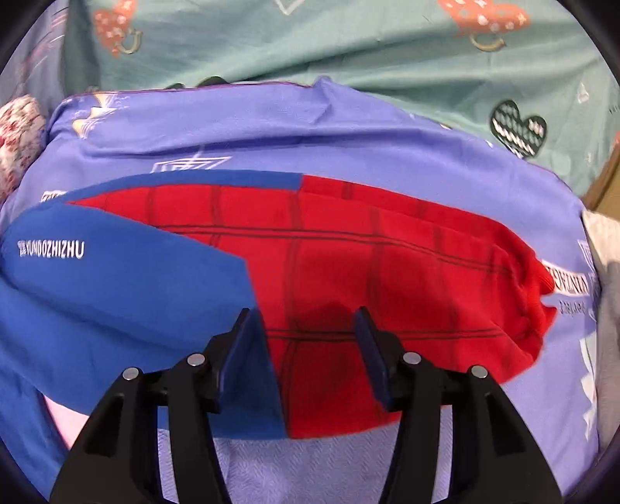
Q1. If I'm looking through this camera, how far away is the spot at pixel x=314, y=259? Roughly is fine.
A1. around 13cm

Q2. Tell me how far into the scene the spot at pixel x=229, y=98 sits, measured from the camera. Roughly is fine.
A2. around 23cm

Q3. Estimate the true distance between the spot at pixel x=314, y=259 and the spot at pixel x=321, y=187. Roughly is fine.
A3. around 5cm

